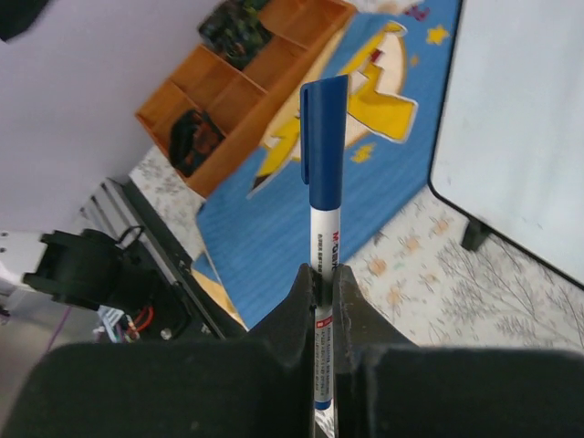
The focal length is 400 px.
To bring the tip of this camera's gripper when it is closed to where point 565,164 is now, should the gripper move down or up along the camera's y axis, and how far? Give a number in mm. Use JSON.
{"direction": "up", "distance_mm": 58}

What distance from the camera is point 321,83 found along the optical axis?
4.33 inches

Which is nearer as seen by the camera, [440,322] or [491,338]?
[491,338]

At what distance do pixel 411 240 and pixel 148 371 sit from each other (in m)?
0.396

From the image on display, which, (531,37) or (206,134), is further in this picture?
(206,134)

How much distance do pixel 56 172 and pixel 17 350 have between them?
304 mm

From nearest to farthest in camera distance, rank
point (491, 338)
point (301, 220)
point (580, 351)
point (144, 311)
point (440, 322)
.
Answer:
1. point (580, 351)
2. point (491, 338)
3. point (440, 322)
4. point (301, 220)
5. point (144, 311)

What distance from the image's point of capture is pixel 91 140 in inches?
28.77

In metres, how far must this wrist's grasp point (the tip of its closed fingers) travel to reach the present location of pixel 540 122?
0.213

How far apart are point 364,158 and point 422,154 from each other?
7.2 cm

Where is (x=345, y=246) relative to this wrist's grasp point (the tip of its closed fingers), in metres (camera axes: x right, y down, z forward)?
(0.045, 0.010, 0.280)

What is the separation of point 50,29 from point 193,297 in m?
0.456

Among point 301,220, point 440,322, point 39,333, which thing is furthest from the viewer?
point 39,333

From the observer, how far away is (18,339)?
70.0cm

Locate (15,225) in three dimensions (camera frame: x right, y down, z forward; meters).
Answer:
(-0.481, 0.012, 0.735)

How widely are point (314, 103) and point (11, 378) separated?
2.506 ft

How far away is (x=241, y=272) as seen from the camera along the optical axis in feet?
1.558

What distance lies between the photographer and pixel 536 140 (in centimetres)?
26.7

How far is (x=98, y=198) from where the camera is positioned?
0.763m

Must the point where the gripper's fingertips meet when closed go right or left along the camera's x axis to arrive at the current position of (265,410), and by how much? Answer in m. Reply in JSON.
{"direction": "left", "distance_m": 0.016}

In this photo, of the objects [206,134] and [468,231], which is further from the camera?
[206,134]

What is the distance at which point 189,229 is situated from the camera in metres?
0.596

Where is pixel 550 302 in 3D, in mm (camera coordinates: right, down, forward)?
(220, 71, 313)

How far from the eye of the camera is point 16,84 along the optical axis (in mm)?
633

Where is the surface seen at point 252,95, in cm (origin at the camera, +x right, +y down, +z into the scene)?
(-5.7, -18.4, 59.6)

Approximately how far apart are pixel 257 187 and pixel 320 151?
0.412 m

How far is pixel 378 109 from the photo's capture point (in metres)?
0.486
